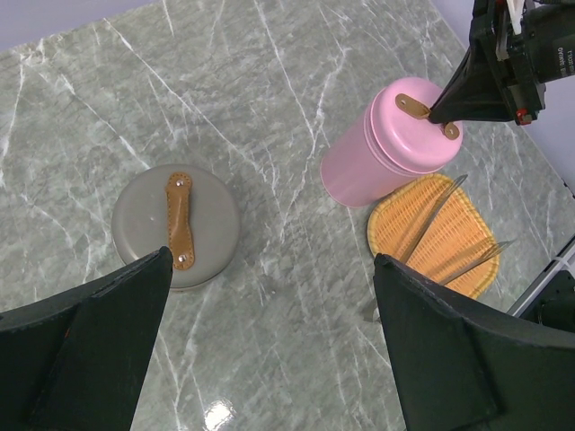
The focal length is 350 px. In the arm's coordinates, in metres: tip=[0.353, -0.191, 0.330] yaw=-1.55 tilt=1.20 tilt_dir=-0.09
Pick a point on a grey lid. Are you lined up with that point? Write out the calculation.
Grey lid: pixel (140, 210)
Where the gripper would land if it went straight down: (211, 302)
Offset right in the picture: about -0.074 m
Offset up in the picture: about 0.060 m
Picture right, in the arm's axes = (cos(yaw), sin(yaw)) = (cos(-1.55), sin(-1.55)) = (0.021, -1.000)
Picture up, in the arm's axes = (-sin(yaw), cos(yaw)) = (1.000, 0.021)
Move = offset right * picture right + offset up * picture up = -0.074 * (0.021, -1.000) + 0.060 * (1.000, 0.021) = (0.058, 0.075) m
Goal = tip + move = (0.353, -0.191) + (0.058, 0.075) = (0.411, -0.116) m
Length of the move = sqrt(0.058^2 + 0.075^2) = 0.095 m
Lined up (within 0.02 m)? 0.095 >= 0.02, so no
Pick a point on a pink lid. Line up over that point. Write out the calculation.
Pink lid: pixel (416, 144)
Where the gripper would land if it went straight down: (211, 302)
Offset right in the picture: about 0.182 m
Offset up in the picture: about 0.155 m
Picture right, in the arm's axes = (cos(yaw), sin(yaw)) = (cos(-1.55), sin(-1.55)) = (0.021, -1.000)
Picture up, in the arm's axes = (-sin(yaw), cos(yaw)) = (1.000, 0.021)
Move = offset right * picture right + offset up * picture up = 0.182 * (0.021, -1.000) + 0.155 * (1.000, 0.021) = (0.159, -0.179) m
Goal = tip + move = (0.353, -0.191) + (0.159, -0.179) = (0.512, -0.370) m
Length of the move = sqrt(0.159^2 + (-0.179)^2) = 0.239 m
Lined up before the move (within 0.02 m)? 0.239 >= 0.02, so no
